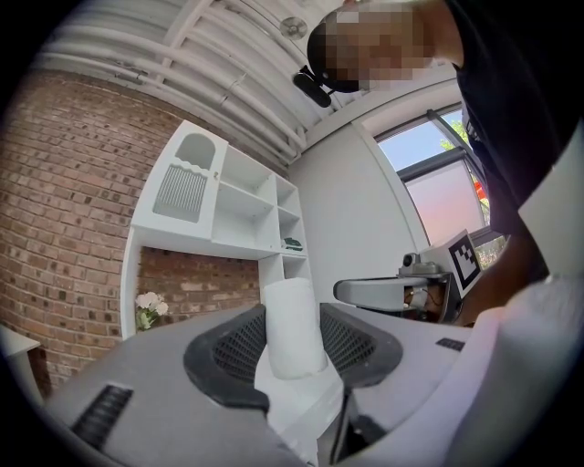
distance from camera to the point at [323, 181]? 145.9 cm
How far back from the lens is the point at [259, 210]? 96.9 cm
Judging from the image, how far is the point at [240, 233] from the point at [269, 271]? 34.2 cm
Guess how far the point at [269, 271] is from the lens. 87.1 cm
